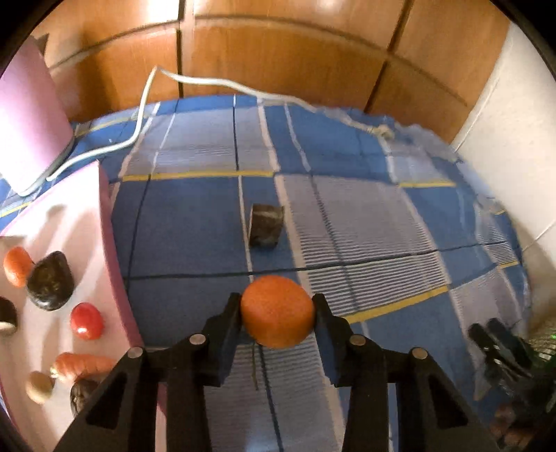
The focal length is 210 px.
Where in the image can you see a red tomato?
[86, 321]

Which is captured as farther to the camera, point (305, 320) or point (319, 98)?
point (319, 98)

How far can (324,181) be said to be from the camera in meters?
0.221

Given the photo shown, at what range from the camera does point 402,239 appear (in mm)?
199

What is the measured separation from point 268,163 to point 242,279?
0.132 meters

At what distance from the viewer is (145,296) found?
0.414 ft

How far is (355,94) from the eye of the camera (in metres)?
0.340

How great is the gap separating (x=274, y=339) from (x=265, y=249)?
0.272 ft

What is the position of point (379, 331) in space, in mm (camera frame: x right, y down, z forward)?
(81, 70, 142)

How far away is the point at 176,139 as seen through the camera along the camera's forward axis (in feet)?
0.717

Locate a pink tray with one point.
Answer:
(90,216)

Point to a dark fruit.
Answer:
(50, 280)

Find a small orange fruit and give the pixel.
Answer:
(16, 266)

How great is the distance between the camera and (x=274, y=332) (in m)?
0.092

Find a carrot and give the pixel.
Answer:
(83, 363)

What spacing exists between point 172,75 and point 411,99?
493 millimetres

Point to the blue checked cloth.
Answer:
(365,226)

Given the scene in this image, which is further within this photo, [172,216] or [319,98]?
[319,98]

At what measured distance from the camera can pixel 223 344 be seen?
73 millimetres

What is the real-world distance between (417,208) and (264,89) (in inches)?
12.65

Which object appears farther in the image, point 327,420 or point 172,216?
point 172,216

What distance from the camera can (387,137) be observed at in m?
0.292
